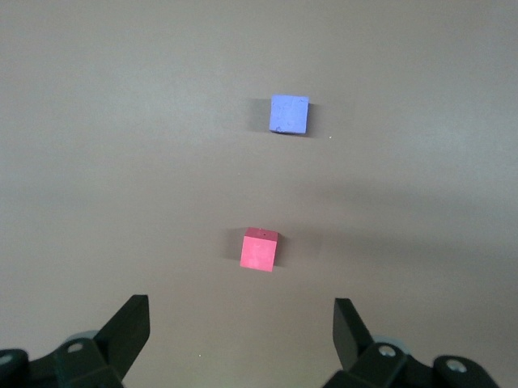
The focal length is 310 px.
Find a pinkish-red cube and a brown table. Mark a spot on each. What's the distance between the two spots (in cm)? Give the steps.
Pinkish-red cube: pixel (259, 250), depth ≈ 56.7 cm
Brown table: pixel (97, 120), depth ≈ 60.5 cm
Gap across the image ≈ 39.8 cm
Depth gap = 60.5 - 56.7 = 3.8 cm
Distance = sqrt(gap across the image^2 + depth gap^2) = sqrt(39.8^2 + 3.8^2) = 40.0 cm
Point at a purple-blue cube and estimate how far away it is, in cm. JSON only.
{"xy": [290, 114], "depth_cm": 52.4}
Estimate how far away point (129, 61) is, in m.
0.583
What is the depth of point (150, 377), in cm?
69.3
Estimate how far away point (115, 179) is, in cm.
62.3
